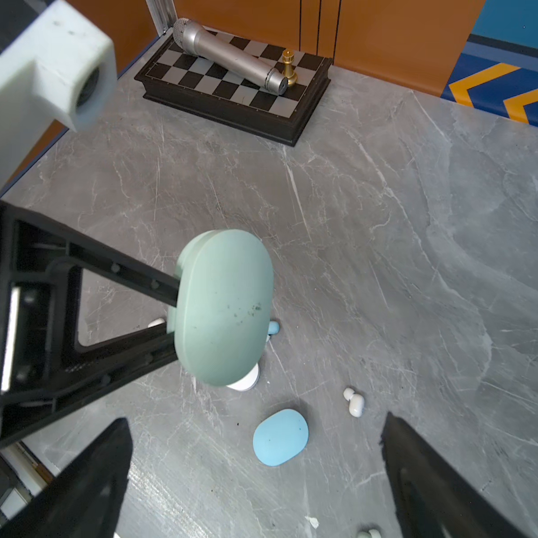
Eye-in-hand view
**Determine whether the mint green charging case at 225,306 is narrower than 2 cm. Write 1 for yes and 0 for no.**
0

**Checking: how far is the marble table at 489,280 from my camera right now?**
37 cm.

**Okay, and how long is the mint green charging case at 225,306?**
6 cm.

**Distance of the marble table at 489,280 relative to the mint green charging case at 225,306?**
39 cm.

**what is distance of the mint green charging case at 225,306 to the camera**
12 cm.

